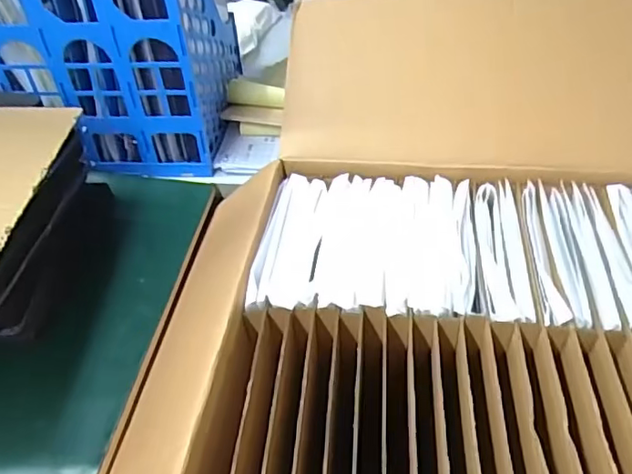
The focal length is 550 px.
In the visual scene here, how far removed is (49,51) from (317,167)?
0.345m

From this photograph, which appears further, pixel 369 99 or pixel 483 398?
pixel 369 99

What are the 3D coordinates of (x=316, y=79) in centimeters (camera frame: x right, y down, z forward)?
(0.0, -20.3, 70.9)

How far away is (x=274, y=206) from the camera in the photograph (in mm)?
622

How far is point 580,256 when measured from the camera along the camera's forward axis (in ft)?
1.839

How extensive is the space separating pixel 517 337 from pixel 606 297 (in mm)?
96

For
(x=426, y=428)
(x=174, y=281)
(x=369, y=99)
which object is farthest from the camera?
(x=369, y=99)

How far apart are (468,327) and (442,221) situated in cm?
13.9

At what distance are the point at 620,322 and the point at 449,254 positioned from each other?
0.163 m

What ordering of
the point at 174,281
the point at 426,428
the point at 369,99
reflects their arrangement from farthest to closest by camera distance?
the point at 369,99
the point at 174,281
the point at 426,428

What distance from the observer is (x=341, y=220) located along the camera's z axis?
24.26 inches

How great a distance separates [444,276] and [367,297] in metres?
0.083

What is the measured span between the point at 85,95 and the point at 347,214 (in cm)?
36.7

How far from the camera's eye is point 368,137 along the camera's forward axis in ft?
2.271

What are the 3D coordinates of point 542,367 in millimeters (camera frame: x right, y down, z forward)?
(198, 114, 495)

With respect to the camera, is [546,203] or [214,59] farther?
[214,59]

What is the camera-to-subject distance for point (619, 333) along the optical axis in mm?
502

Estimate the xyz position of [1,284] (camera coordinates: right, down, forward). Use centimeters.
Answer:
(-30.9, 4.6, 53.3)

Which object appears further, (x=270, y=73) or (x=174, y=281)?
(x=270, y=73)

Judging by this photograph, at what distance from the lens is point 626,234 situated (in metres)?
0.579

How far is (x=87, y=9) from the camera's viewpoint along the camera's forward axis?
0.611 meters

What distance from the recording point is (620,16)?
67.9 cm

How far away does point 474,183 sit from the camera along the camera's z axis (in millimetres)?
652
